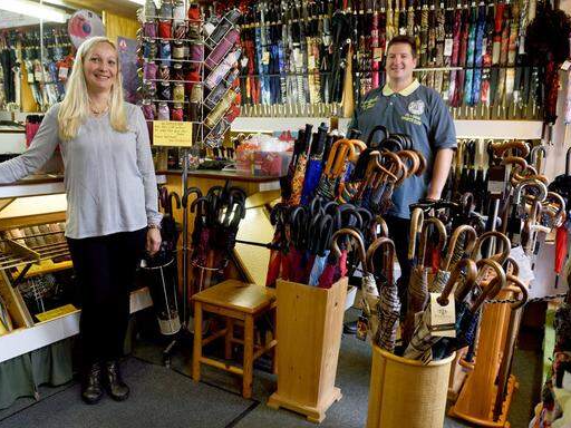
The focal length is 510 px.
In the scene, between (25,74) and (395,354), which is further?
(25,74)

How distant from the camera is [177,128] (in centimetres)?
294

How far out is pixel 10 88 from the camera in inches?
228

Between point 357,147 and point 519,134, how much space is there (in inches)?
92.7

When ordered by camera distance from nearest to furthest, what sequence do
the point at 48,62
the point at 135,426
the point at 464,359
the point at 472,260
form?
the point at 472,260 < the point at 135,426 < the point at 464,359 < the point at 48,62

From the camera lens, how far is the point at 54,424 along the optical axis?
2339 mm

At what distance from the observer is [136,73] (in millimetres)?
3071

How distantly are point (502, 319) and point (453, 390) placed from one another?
51cm

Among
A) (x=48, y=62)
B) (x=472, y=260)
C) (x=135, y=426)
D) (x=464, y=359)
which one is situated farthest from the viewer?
(x=48, y=62)

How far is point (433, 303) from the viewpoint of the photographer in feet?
5.02

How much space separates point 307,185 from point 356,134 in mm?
356

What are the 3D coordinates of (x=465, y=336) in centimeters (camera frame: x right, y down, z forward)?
(57, 39, 166)

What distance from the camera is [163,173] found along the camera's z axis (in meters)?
3.18

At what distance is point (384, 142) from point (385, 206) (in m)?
0.32

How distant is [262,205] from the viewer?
341cm

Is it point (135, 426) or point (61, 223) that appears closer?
point (135, 426)

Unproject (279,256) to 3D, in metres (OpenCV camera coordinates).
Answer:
(-0.03, 0.23, 2.71)

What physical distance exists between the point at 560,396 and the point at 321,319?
115cm

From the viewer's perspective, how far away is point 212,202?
2.70 metres

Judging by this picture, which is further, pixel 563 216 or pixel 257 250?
pixel 257 250

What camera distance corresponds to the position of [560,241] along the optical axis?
11.1ft

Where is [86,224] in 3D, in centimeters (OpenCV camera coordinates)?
(-92, 5, 233)

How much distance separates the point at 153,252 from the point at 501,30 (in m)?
3.37
